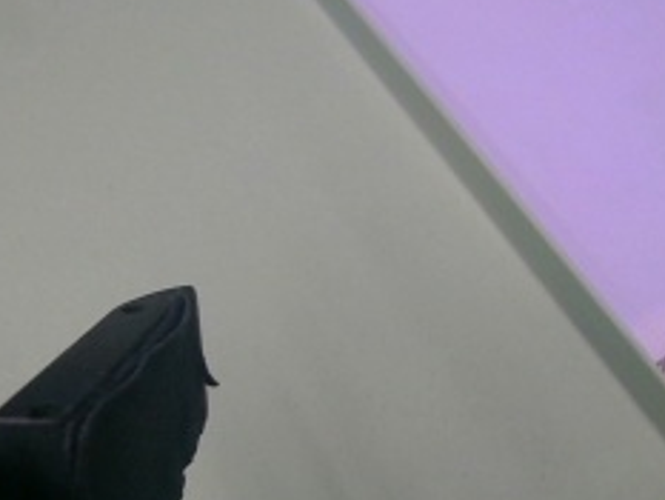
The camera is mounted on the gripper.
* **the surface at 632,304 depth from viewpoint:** 214 mm
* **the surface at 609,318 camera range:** 197 mm
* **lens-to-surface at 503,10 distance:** 302 mm
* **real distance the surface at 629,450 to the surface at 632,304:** 55 mm
